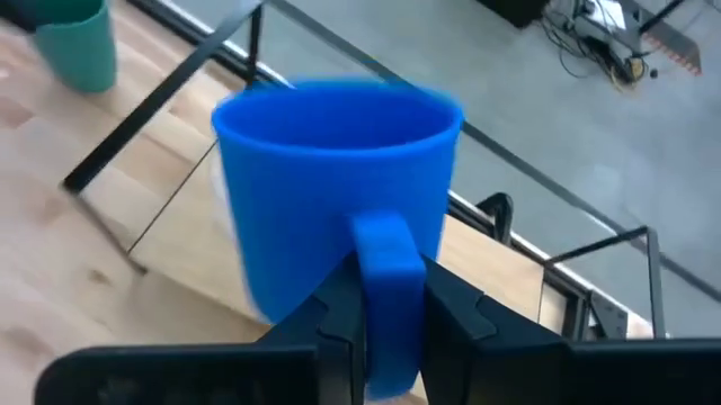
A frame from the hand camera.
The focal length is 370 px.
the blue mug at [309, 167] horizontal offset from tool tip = left: 2.4 cm
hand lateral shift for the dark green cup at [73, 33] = left: 26.6 cm
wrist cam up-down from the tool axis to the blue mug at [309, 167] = up: 3.0 cm
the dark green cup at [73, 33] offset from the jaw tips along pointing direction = 26.1 cm
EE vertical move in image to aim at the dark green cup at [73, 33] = up
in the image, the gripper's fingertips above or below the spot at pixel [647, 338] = above
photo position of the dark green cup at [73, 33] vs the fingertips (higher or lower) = higher
